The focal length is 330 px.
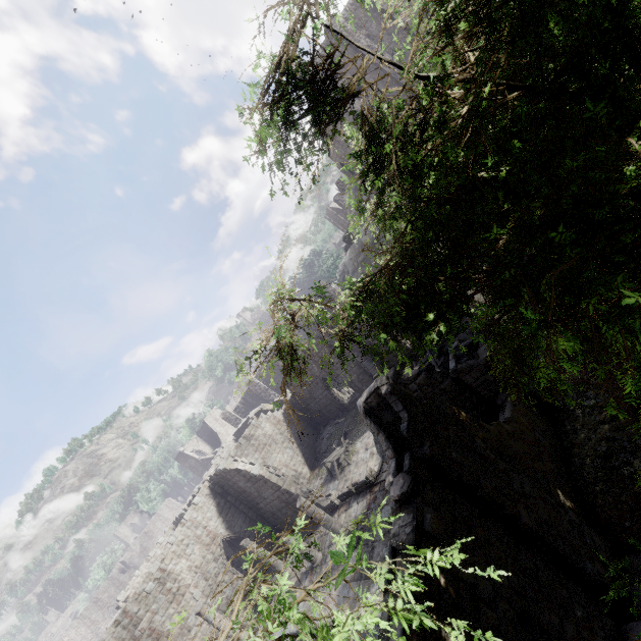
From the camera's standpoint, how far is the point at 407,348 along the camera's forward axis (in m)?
23.5

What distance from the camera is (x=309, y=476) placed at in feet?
89.1

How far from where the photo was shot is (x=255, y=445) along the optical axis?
26.5 metres

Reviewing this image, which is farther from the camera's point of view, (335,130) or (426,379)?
(426,379)

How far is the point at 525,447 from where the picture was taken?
9.20 m

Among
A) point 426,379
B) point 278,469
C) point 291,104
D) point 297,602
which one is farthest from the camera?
point 278,469

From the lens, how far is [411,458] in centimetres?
664

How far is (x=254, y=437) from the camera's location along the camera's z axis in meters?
26.9

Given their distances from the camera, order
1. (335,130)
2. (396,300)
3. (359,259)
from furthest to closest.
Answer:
(359,259)
(396,300)
(335,130)

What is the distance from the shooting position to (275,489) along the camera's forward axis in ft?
66.9

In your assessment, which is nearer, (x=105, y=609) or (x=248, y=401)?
(x=248, y=401)

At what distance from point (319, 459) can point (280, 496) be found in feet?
24.2

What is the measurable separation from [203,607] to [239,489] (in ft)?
21.2

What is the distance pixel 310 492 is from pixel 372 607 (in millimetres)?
21189

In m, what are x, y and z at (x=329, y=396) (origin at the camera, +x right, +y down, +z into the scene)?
(0.83, 6.69, 28.50)

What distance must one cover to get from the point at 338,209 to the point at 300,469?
3913cm

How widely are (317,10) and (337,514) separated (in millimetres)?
21255

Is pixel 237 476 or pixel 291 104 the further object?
pixel 237 476

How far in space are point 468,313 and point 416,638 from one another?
4.42 meters

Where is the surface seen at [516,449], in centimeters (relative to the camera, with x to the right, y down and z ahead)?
(538, 355, 890)

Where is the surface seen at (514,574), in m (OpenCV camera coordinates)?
(3.66, 4.80, 6.13)

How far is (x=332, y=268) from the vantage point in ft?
222

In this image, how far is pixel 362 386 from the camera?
26.8 metres
